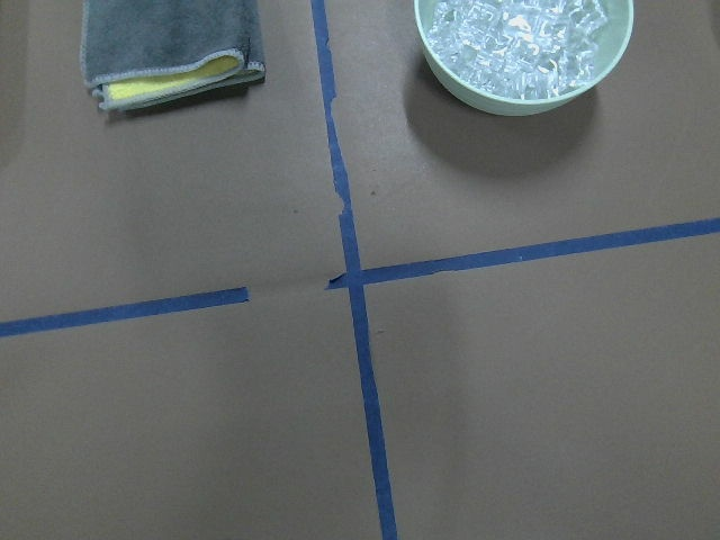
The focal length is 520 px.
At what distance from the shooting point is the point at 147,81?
14.18 inches

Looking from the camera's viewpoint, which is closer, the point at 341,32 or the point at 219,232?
the point at 219,232

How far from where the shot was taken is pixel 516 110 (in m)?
0.326

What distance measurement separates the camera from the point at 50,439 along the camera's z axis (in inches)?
13.06

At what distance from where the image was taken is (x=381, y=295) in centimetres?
34.4

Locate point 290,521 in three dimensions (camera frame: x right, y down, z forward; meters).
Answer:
(-0.043, 0.156, 0.320)

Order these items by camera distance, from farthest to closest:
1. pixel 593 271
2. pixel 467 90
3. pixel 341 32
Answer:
1. pixel 341 32
2. pixel 593 271
3. pixel 467 90

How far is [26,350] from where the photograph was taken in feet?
1.122

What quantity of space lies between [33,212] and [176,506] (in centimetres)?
22.1

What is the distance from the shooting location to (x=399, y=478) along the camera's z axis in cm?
32.3

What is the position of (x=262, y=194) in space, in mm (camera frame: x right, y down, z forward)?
(-68, -51, 358)

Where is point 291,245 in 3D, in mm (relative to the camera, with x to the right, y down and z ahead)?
(-47, -15, 351)

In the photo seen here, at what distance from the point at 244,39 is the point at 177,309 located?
188 mm

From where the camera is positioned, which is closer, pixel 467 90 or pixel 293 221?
pixel 467 90

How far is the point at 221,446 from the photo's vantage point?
329mm

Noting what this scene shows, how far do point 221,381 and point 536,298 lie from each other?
0.212 meters

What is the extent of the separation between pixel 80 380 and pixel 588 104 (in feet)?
1.287

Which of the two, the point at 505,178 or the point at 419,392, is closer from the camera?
the point at 419,392

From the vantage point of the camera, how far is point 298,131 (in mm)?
366

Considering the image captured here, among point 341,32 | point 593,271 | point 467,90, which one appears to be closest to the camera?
point 467,90

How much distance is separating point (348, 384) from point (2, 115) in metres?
0.313

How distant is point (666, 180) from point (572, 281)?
98 mm

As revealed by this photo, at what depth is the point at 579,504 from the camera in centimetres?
31.8
